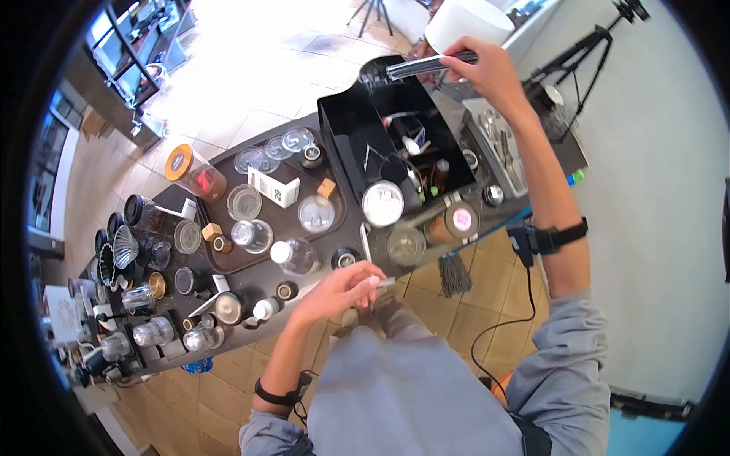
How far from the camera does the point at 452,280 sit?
5.243 ft

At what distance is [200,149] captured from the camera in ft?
4.690

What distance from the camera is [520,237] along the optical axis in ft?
1.005

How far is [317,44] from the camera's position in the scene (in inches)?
72.87

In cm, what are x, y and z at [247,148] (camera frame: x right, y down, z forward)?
(-44.1, -26.6, 62.7)

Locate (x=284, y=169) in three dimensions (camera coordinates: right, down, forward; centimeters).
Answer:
(-29.4, -17.9, 62.7)

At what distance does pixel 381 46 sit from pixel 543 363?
2.721 meters

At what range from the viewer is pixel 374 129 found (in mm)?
691

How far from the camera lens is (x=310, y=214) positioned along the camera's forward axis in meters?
0.612

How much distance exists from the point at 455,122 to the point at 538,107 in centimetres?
68.1

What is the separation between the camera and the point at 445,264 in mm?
1597

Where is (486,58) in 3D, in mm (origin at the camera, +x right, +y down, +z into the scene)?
(129, -220, 217)

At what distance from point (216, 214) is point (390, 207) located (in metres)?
0.527

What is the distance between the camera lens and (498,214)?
0.817m

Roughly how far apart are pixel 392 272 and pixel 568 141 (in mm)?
1415

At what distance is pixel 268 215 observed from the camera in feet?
2.001

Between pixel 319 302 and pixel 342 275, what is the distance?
0.055 m
